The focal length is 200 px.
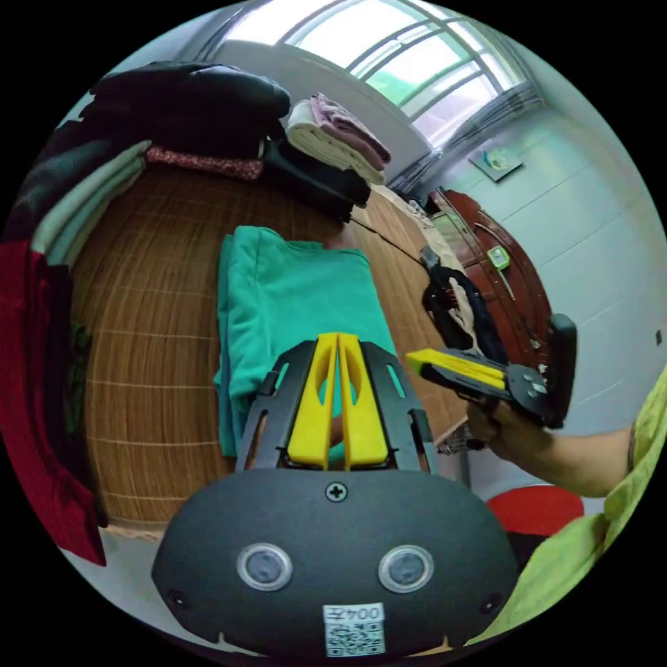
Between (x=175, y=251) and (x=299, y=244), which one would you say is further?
(x=299, y=244)

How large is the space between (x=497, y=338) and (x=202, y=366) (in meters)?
1.648

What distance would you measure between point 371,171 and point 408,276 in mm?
552

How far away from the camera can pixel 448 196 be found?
208.4cm

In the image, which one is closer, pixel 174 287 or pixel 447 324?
pixel 174 287

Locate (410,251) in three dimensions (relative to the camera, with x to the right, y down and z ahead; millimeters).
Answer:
(464, -571, 1122)

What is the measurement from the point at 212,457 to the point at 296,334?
0.248 metres

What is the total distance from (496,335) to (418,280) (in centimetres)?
77.8

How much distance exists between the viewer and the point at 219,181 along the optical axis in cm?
43.2

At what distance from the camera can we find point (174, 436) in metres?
0.210

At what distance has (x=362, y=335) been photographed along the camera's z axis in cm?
41.1

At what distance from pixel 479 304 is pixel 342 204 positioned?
3.587ft

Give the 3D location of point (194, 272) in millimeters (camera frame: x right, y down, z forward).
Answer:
(-289, -140, 321)

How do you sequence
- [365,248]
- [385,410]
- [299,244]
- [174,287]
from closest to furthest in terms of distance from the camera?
[385,410], [174,287], [299,244], [365,248]

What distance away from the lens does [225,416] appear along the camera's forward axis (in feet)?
0.834

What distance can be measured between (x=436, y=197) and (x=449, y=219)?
20.84 inches

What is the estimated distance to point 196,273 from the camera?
0.323 metres

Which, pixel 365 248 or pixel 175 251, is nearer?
pixel 175 251

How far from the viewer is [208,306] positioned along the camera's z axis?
31.9 cm

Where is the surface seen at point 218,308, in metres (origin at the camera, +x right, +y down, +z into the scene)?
(-0.219, -0.061, 0.320)

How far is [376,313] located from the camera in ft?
1.505

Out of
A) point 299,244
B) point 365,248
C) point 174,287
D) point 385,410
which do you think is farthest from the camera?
point 365,248

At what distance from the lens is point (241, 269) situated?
0.944ft
